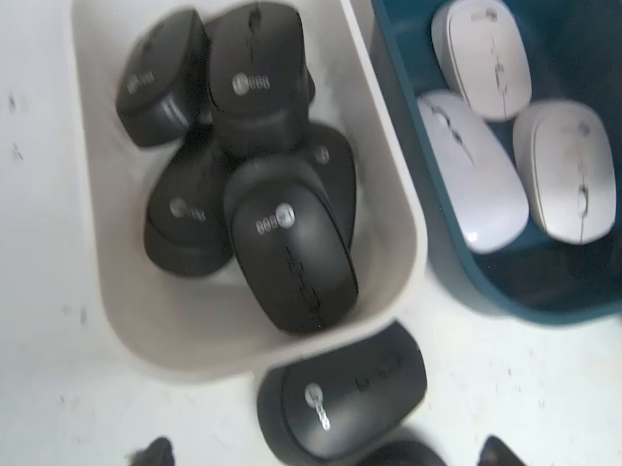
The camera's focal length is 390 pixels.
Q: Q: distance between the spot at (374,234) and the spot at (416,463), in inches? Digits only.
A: 4.7
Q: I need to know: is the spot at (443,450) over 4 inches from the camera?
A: yep
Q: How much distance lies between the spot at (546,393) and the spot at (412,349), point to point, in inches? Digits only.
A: 3.7
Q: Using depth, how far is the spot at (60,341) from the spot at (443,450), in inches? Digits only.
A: 9.2
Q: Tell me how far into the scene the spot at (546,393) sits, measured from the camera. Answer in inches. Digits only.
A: 9.4
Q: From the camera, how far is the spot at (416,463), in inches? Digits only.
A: 7.8
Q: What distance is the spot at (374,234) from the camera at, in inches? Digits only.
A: 9.4
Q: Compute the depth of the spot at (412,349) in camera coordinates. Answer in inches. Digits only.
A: 8.8
